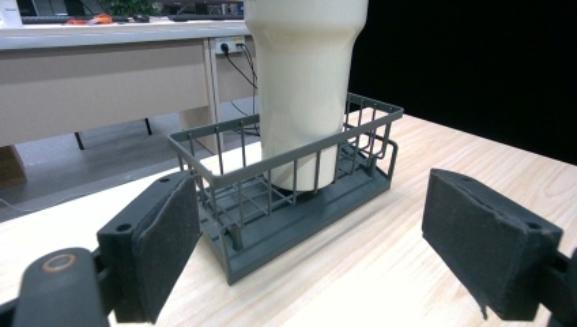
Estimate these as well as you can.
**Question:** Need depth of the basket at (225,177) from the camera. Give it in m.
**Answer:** 0.20 metres

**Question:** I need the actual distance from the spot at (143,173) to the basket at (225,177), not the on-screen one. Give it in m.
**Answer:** 1.65 metres

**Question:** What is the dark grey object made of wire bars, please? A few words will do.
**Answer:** A wire basket or caddy

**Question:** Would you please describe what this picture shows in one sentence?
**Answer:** Two dark gripper fingers are spread apart in front of a dark grey wire basket holding a tall cream-coloured container on a light wooden table, with another desk in the background.

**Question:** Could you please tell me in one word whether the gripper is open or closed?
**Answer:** Open

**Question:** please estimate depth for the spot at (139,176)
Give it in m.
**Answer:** 1.63 metres

